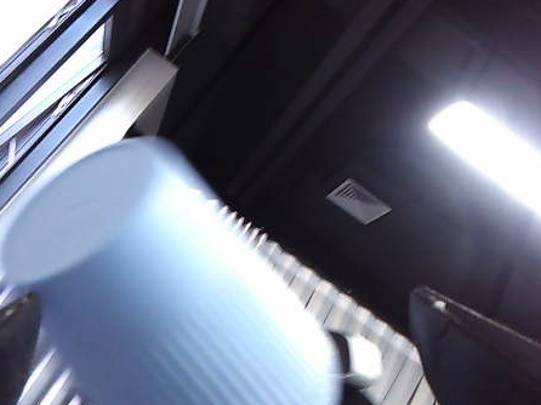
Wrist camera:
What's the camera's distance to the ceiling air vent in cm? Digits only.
312.5
